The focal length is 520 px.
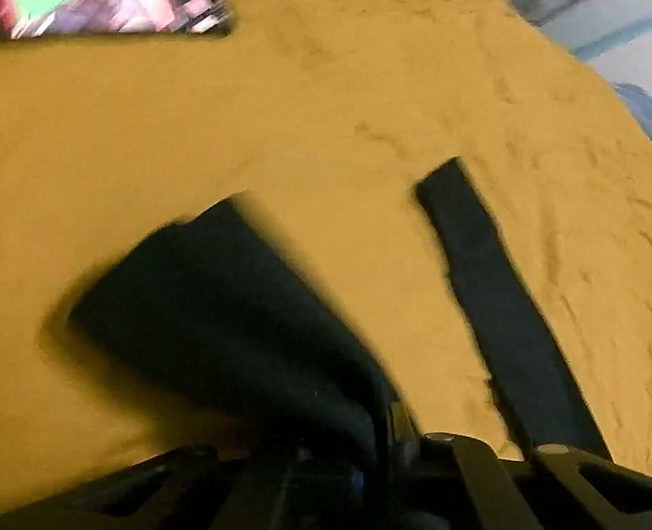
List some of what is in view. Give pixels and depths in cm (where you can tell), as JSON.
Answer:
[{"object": "yellow bedspread", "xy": [97, 138], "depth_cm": 21.2}, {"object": "pants", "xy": [236, 327]}]

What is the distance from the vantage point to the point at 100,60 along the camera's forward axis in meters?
0.22

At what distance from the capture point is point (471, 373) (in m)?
0.37

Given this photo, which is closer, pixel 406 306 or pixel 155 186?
pixel 155 186

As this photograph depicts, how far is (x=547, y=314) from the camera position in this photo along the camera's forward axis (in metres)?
0.52

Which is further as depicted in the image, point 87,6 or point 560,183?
point 560,183

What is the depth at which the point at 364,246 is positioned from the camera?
33.0cm

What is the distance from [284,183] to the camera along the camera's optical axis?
0.972 ft

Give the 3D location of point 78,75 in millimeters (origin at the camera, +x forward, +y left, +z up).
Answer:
(212, 113, 85)

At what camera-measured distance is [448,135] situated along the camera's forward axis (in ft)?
1.59

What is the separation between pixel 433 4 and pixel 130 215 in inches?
19.19

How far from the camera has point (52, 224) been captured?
0.18 meters

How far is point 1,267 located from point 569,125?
92.2 centimetres

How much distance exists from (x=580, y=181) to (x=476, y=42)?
35.4cm

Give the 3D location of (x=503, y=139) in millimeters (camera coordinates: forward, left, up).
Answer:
(591, -206, 150)

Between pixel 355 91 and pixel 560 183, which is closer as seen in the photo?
pixel 355 91

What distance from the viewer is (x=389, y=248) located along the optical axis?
349 millimetres

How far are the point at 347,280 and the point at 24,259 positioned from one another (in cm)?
18.2
